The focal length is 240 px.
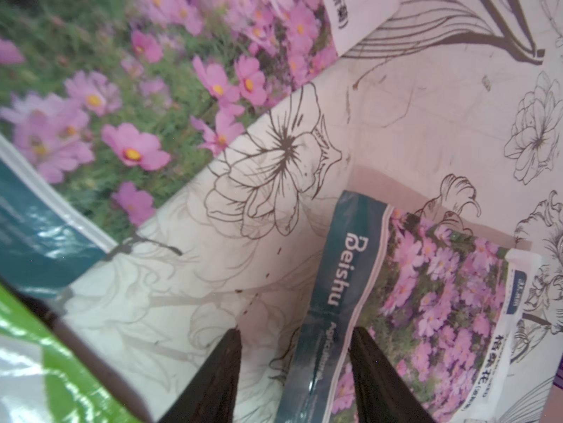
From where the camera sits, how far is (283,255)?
0.103m

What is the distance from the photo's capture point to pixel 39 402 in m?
0.083

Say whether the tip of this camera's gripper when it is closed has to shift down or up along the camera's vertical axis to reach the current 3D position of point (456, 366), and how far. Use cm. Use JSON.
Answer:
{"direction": "down", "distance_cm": 3.5}

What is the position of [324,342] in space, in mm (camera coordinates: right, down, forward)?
(18, 49, 95)

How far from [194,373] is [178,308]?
1.07 inches

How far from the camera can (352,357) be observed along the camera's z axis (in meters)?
0.099

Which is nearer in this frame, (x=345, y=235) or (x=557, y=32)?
(x=345, y=235)

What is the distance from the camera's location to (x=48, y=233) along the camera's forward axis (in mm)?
75

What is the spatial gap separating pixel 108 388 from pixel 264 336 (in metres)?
0.057

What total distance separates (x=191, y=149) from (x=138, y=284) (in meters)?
0.049

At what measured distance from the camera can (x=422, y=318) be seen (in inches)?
4.67

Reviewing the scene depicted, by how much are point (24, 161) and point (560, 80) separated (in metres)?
0.277

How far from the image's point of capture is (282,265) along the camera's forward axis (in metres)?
0.104

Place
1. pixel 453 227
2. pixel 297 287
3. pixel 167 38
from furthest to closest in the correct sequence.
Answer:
pixel 453 227
pixel 297 287
pixel 167 38

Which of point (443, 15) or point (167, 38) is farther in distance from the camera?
point (443, 15)

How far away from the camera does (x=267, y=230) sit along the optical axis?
10.0cm

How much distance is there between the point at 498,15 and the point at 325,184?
13.5cm

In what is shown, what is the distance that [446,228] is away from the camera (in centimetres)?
11.3

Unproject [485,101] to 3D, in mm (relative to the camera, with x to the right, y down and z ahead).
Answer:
(116, -58, 127)

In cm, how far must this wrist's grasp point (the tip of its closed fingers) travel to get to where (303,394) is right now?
2.0

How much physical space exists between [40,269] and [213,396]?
62mm

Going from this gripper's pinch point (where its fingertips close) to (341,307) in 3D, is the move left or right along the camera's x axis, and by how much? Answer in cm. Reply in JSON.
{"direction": "right", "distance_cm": 1.8}

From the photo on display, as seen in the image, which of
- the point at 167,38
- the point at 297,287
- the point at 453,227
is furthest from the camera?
the point at 453,227

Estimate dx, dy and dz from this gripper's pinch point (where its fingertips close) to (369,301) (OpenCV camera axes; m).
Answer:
(0.031, -0.013, 0.004)

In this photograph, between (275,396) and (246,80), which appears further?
(275,396)

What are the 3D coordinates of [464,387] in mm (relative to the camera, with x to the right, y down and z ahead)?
(115, 102, 142)

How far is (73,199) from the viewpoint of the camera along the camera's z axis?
7.6 cm
